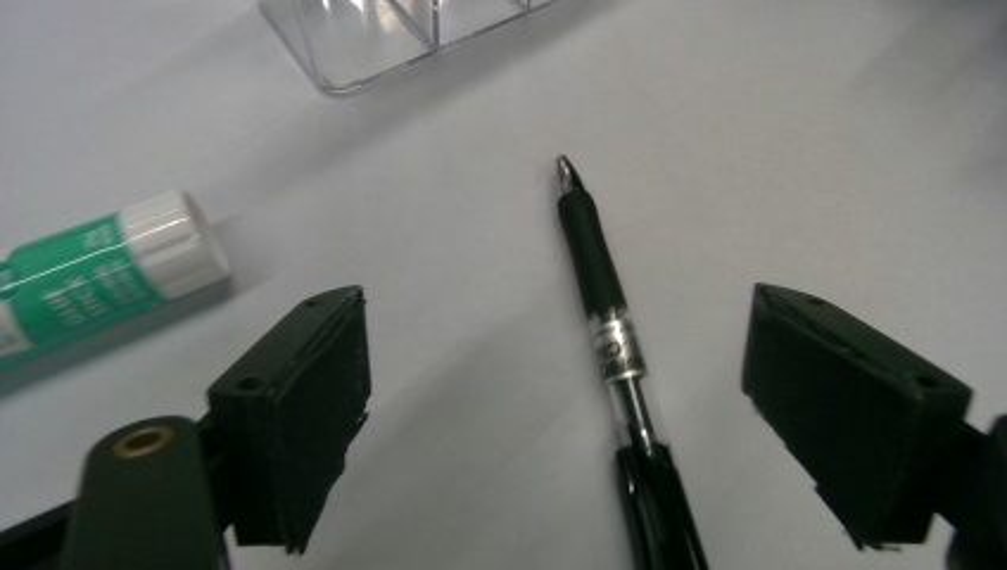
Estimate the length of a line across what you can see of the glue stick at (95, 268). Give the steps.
Real span ≈ 2.4 cm
Edge pixels: (79, 227), (117, 321)
Span in the image = √((117 - 79)² + (321 - 227)²) = 101 px
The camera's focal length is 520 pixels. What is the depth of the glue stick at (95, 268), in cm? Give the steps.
Depth = focal length · real span / span in the image = 520 · 2.4 / 101 = 12.4 cm
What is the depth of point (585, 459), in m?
0.134
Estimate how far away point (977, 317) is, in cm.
16.4
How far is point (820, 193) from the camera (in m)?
0.179
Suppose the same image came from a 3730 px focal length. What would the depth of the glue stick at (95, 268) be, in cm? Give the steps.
Depth = focal length · real span / span in the image = 3730 · 2.4 / 101 = 88.6 cm
